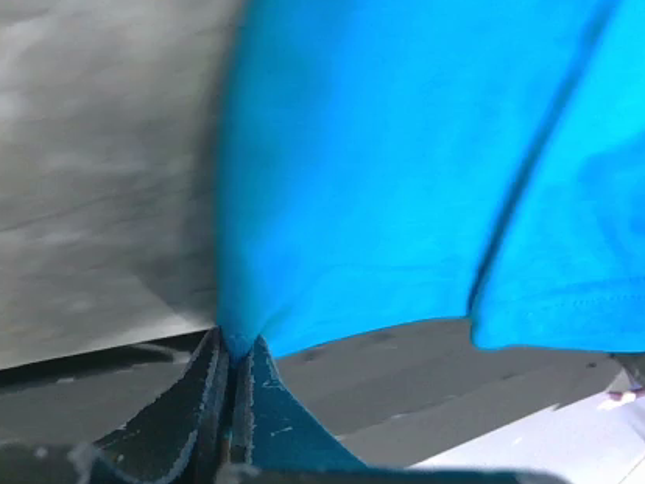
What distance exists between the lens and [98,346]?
14.9cm

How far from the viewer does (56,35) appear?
10.2cm

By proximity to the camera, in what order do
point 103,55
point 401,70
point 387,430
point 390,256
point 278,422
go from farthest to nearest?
1. point 387,430
2. point 390,256
3. point 401,70
4. point 103,55
5. point 278,422

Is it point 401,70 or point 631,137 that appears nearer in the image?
point 401,70

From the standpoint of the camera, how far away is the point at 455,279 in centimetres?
21.0

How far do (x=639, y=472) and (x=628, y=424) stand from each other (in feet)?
0.716

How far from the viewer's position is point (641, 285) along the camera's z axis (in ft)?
0.766

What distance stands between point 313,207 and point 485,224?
0.072 metres

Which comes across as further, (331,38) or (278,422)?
(331,38)

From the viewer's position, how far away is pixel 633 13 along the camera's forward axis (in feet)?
0.559

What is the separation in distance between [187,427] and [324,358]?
12.9 cm

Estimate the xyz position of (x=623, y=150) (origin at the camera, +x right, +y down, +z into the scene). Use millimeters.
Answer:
(97, -30, 208)

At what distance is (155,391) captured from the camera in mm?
169

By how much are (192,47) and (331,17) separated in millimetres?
27

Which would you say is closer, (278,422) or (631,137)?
(278,422)

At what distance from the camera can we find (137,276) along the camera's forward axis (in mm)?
143

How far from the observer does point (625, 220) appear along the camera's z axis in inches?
8.74

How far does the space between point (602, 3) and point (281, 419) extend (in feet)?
0.443

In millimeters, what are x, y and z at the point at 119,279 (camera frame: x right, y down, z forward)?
(-48, 9, 141)

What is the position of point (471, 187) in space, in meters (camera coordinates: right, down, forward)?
(0.042, -0.015, 0.179)

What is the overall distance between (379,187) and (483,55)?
0.126 ft

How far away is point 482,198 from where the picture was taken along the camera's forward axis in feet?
0.609

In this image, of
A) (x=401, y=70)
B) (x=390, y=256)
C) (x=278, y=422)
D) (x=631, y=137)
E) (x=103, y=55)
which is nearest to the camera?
(x=278, y=422)
